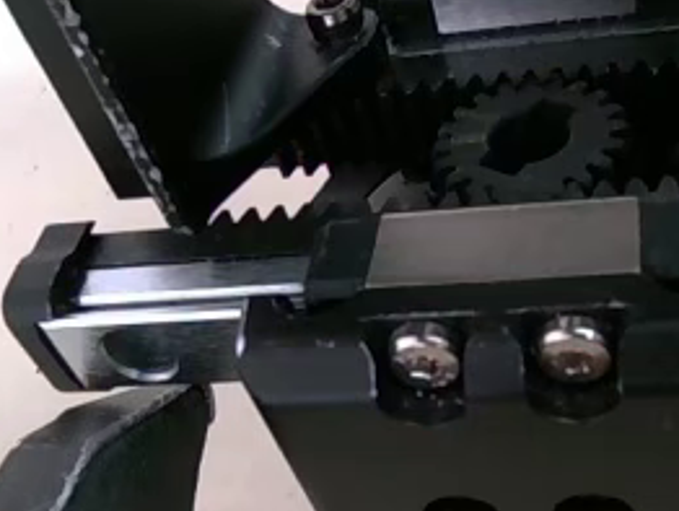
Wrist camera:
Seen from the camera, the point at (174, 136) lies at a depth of three inches.
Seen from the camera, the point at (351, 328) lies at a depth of three inches.
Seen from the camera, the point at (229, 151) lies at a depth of three inches.
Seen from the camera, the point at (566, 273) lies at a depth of three inches.
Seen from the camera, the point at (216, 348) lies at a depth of three inches.
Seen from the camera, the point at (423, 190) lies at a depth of four inches.
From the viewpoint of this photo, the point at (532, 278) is three inches away.
